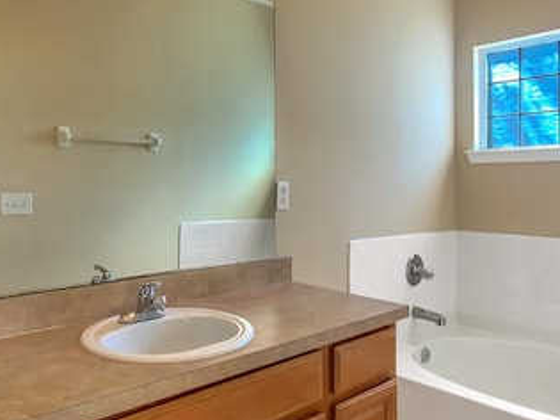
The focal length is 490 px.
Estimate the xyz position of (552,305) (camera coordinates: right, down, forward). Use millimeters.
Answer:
(1402, 491, 2725)

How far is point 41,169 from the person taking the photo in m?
1.39

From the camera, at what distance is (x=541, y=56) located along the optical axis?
2820 millimetres

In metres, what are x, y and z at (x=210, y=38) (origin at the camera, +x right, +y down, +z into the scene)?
(-0.26, -0.63, 1.77)

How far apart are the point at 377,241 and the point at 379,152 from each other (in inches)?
17.2

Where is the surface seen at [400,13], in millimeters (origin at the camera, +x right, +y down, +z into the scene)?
(612, -1019, 2586)

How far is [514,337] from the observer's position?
2.83 metres

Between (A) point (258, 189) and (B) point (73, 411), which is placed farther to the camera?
(A) point (258, 189)

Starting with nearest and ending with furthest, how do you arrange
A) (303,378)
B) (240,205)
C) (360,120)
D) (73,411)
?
(73,411) < (303,378) < (240,205) < (360,120)

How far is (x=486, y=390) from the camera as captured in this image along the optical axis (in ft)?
9.07

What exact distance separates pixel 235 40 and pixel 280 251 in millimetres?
843

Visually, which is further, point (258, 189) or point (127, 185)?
point (258, 189)

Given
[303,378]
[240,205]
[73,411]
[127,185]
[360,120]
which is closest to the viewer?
[73,411]

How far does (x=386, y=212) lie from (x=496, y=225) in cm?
78

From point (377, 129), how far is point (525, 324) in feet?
4.49

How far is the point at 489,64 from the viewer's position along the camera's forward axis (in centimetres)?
300

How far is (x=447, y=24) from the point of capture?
9.64 feet

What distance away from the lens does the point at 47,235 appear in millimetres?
1389

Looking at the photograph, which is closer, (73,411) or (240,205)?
(73,411)

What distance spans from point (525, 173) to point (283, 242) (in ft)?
5.09

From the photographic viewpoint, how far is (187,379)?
104cm

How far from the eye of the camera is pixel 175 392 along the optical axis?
1.02 m

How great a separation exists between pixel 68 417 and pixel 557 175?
263 cm
